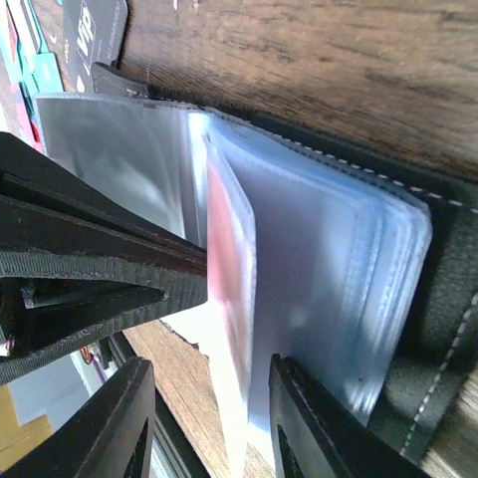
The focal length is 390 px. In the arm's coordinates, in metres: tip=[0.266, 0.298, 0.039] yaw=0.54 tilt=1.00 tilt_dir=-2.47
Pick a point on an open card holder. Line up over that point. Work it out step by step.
Open card holder: at (450, 284)
Spot straight below the gripper: (260, 353)
Error right in the picture ≈ 0.032 m
Error up in the picture ≈ 0.040 m
Picture right, in the arm's axes = (cos(yaw), sin(yaw)) = (cos(0.54), sin(0.54)) = (0.858, 0.514)
Picture up, in the arm's axes = (-sin(yaw), cos(yaw)) = (-0.514, 0.858)
Move = error right × picture right + error up × picture up = 0.032 × (0.858, 0.514) + 0.040 × (-0.514, 0.858) = (0.007, 0.051) m
Goal = tip + move = (0.266, 0.298) + (0.007, 0.051) = (0.273, 0.349) m
Distance to move = √(0.007² + 0.051²) = 0.051 m
Already lined up (within 0.02 m)? 0.051 ≥ 0.02, so no
